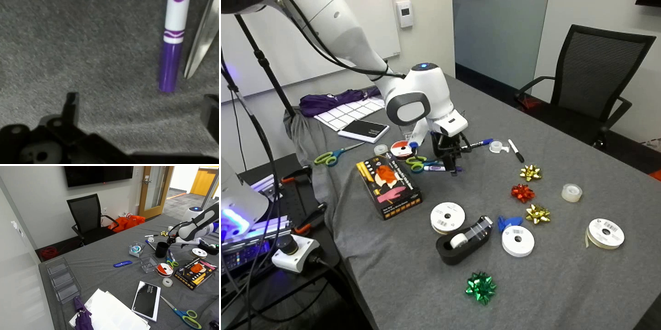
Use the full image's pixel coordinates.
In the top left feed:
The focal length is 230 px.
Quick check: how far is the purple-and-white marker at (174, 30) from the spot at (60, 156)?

~11.9 cm.

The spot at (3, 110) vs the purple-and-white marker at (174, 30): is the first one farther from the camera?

Yes.

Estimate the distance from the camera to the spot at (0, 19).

~17.5 cm.

